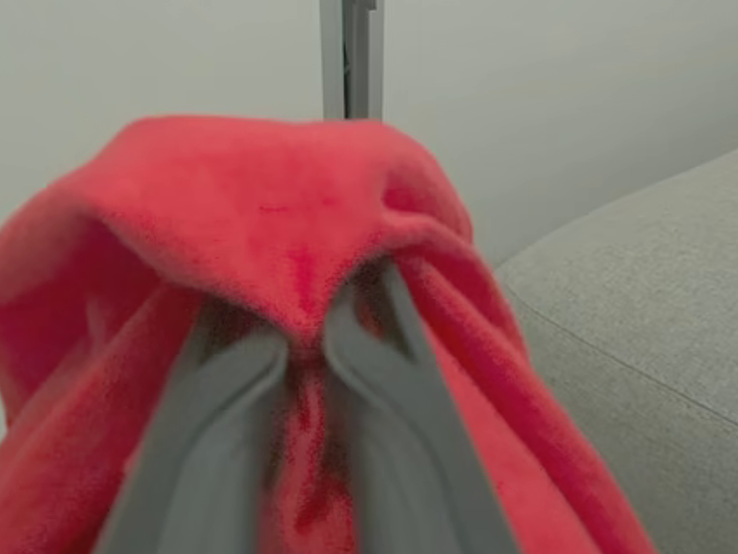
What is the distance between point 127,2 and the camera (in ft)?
2.094

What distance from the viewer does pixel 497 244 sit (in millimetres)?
1066

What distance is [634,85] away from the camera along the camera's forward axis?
112.0 cm

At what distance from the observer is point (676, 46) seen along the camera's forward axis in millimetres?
1141

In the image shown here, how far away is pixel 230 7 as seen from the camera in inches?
27.41

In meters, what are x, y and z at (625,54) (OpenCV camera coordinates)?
(0.329, -0.284, 1.076)

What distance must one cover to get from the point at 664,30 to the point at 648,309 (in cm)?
68.0

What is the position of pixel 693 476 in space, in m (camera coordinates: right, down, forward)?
(0.179, 0.108, 0.494)

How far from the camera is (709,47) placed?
119.3 cm

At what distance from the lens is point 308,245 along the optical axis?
0.091 m

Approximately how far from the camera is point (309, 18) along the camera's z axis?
752 mm

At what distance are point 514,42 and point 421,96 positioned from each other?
14.3 centimetres

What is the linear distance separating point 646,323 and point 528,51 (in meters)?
0.498

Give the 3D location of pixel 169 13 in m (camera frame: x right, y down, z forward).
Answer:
(-0.160, -0.214, 0.664)

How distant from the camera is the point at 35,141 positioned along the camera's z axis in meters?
0.639
